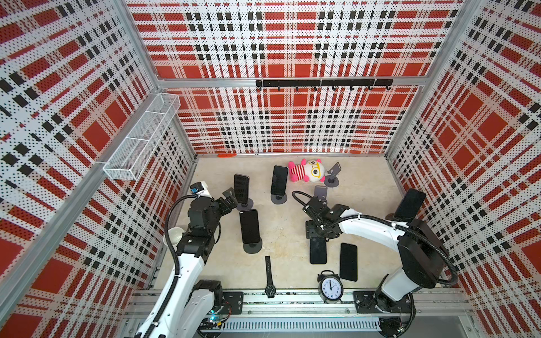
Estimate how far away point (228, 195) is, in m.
0.705
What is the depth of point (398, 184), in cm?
116.2
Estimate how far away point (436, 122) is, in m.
0.895
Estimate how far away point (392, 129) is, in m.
1.145
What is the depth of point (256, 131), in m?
1.167
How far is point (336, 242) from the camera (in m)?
0.895
